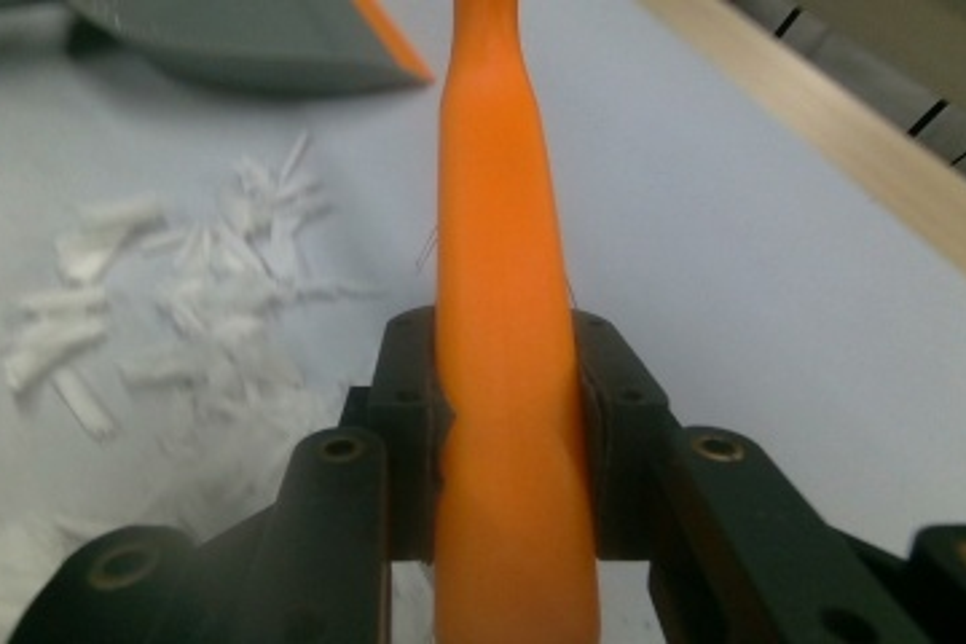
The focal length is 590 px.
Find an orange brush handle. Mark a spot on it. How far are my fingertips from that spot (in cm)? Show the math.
Where the fingertips would meet: pixel (490, 355), depth ~ 11.2 cm
Orange brush handle: pixel (513, 551), depth ~ 7.5 cm
Forward = object depth - fingertip depth = 7.5 - 11.2 = -3.7 cm
Right of the fingertips ~ 0.0 cm
Down from the fingertips ~ 2.3 cm
Distance = sqrt(forward**2 + right**2 + down**2) = sqrt((-3.7)**2 + 0.0**2 + 2.3**2) = 4.4 cm
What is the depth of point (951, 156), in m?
1.32
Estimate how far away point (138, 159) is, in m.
0.24
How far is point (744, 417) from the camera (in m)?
0.20
